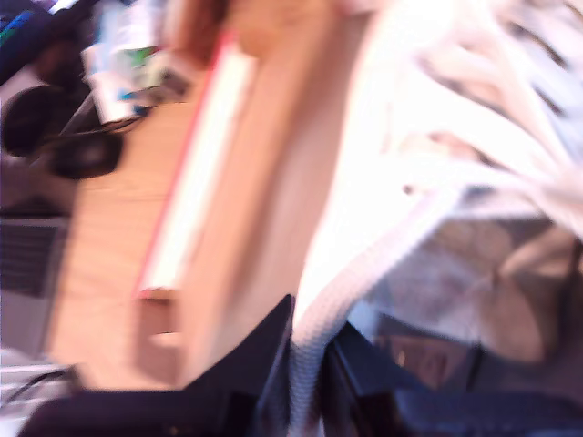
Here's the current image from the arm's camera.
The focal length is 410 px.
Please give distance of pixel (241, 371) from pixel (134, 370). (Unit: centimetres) It's about 49.6 centimeters.
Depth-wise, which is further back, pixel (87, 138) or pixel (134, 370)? pixel (87, 138)
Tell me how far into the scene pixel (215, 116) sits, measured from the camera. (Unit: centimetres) 49.2 centimeters.
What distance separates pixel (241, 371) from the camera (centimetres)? Around 8.5 centimeters.
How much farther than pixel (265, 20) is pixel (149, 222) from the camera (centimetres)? Close to 15.5 centimeters.
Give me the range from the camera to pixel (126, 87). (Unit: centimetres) Close to 58.0 centimeters.
